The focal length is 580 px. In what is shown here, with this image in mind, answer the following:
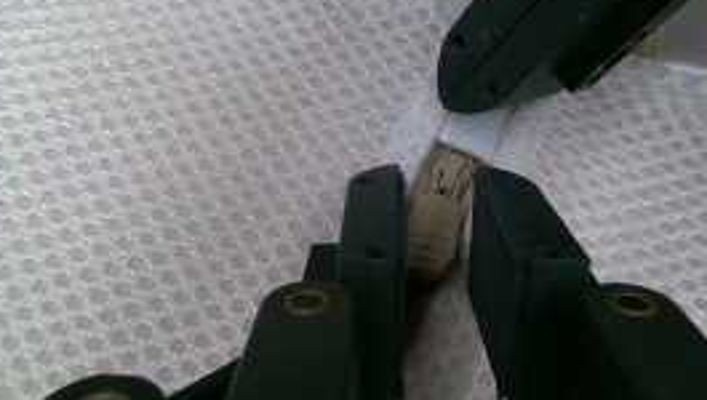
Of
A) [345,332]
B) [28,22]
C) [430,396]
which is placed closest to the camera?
[345,332]

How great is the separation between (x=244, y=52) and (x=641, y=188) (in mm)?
89

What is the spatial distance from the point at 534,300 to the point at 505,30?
0.053m

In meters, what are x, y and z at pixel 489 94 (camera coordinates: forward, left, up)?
(0.107, -0.025, 0.020)

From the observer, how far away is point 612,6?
87 mm

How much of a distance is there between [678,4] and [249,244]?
8.5cm

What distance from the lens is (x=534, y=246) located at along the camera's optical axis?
6.6cm

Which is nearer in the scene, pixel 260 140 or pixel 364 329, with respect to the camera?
pixel 364 329

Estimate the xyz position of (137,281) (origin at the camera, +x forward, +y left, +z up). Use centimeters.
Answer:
(11.1, 4.0, -1.5)

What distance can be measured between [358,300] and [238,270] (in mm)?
50

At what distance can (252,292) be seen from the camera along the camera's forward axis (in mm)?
111

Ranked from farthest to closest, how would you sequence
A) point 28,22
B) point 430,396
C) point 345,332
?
point 28,22
point 430,396
point 345,332

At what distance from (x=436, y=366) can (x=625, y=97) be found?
0.072 m

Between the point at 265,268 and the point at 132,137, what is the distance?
3.8 centimetres

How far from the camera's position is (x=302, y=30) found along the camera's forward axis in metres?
0.130

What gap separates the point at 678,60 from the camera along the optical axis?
0.418 feet

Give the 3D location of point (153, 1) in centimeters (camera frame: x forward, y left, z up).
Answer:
(12.9, 4.3, 4.3)

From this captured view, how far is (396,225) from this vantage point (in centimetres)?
7.7

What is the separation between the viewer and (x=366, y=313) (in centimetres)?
6.8

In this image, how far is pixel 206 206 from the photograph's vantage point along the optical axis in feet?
0.385

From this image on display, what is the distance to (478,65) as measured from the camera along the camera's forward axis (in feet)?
0.345

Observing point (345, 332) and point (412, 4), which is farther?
point (412, 4)

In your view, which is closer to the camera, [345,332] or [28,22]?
[345,332]
